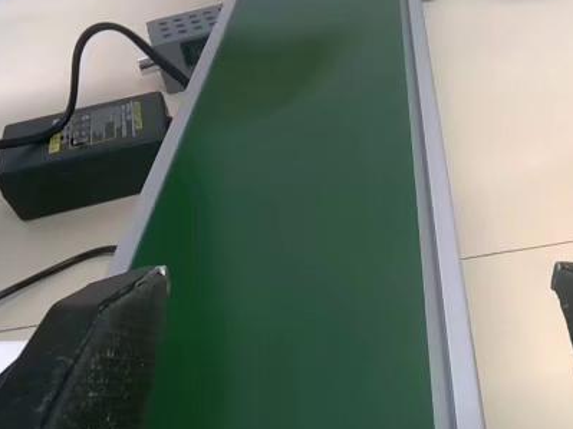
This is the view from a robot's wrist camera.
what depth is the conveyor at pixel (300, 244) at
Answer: Looks like 16.0 cm.
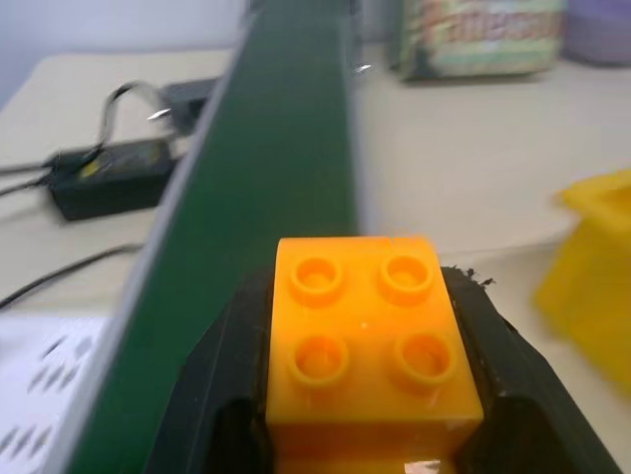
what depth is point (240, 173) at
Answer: Looks like 20.0 cm.
